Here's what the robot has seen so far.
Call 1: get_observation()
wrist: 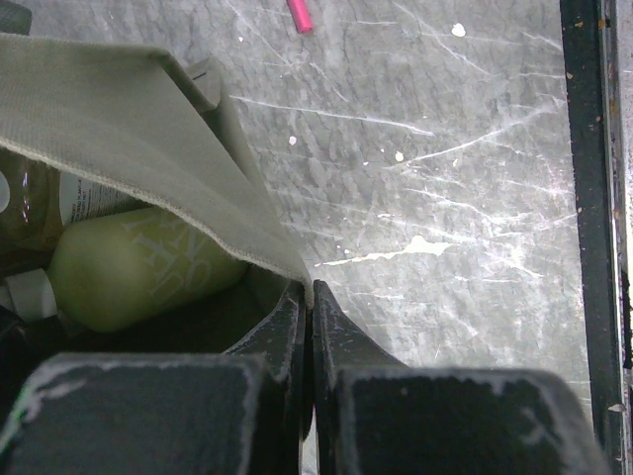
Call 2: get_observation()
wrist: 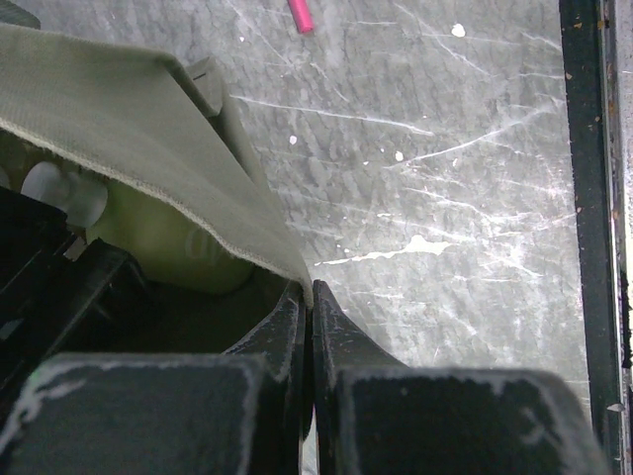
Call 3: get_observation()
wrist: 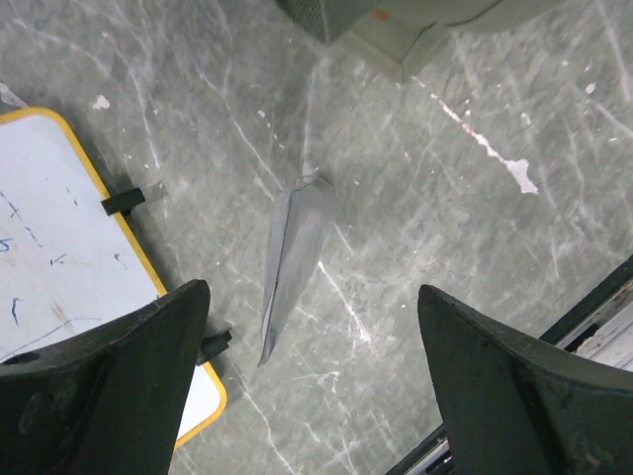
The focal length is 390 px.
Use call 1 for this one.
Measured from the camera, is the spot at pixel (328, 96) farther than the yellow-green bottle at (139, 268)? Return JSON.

{"result": true}

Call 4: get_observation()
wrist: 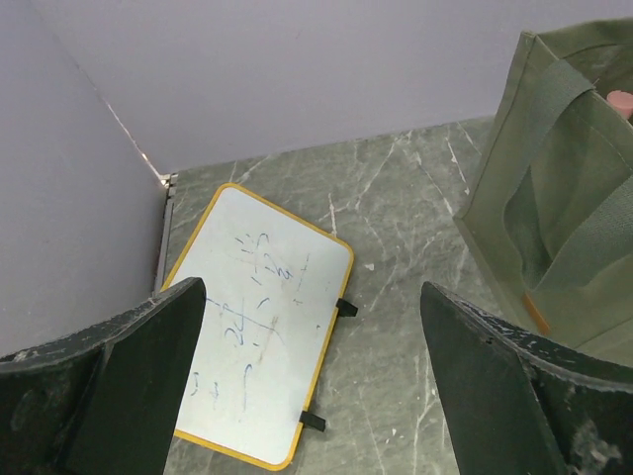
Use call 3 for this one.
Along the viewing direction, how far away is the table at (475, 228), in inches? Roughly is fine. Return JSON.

{"result_in": 13}

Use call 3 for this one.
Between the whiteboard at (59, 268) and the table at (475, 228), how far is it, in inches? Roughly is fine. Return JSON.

{"result_in": 13}

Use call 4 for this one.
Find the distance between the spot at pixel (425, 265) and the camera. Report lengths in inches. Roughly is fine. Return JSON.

{"result_in": 22}

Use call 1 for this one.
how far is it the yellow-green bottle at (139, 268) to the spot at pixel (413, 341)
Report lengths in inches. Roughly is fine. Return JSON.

{"result_in": 10}

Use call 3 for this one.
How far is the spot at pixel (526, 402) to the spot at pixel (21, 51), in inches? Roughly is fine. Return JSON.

{"result_in": 16}

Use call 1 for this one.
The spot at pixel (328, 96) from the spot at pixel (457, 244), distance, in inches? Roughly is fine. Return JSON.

{"result_in": 7}

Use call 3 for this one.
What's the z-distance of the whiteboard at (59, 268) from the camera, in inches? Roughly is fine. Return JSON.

{"result_in": 12}

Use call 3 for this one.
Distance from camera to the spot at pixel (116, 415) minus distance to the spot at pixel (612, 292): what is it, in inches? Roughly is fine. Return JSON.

{"result_in": -11}

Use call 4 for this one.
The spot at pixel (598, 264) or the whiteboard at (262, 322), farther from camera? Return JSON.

{"result": "whiteboard at (262, 322)"}

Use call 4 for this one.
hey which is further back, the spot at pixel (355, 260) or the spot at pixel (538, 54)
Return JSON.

{"result": "spot at pixel (355, 260)"}

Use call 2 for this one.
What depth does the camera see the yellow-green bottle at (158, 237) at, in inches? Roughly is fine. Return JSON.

{"result_in": 10}

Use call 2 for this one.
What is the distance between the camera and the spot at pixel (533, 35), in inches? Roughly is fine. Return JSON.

{"result_in": 12}

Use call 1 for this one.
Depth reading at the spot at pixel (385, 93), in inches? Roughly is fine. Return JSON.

{"result_in": 13}

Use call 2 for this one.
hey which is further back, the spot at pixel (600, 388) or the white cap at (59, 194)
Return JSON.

{"result": "spot at pixel (600, 388)"}

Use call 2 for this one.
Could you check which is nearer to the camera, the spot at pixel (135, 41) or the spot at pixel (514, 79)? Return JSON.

{"result": "spot at pixel (514, 79)"}

